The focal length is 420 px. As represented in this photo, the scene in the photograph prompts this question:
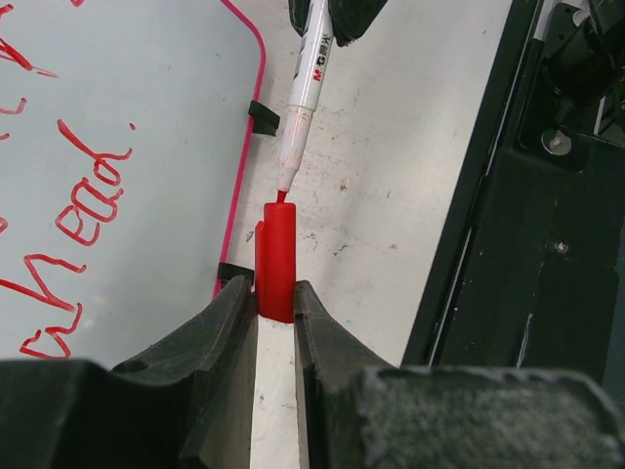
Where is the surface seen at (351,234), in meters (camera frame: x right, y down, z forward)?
(0.033, 0.001, 0.373)

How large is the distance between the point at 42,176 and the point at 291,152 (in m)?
0.161

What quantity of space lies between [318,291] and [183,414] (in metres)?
0.306

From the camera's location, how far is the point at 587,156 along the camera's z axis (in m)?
0.421

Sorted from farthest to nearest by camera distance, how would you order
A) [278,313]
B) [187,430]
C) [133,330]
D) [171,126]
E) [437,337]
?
[437,337] > [171,126] > [133,330] > [278,313] > [187,430]

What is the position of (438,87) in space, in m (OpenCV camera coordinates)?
(0.126, -0.147, 0.432)

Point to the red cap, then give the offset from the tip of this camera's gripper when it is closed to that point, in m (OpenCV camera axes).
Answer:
[274, 258], offset (0.002, -0.011, -0.014)

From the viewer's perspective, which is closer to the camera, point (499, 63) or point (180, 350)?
point (180, 350)

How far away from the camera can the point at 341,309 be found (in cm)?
35.3

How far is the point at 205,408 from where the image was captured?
6.3 cm

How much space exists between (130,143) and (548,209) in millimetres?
364

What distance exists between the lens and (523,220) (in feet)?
1.301

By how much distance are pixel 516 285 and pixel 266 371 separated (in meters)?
0.227

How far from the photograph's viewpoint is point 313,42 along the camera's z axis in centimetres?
13.4

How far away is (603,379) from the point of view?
36.1 centimetres

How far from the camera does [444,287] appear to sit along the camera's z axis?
1.228ft

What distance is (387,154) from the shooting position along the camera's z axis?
40.1cm

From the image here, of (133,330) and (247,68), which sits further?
(247,68)
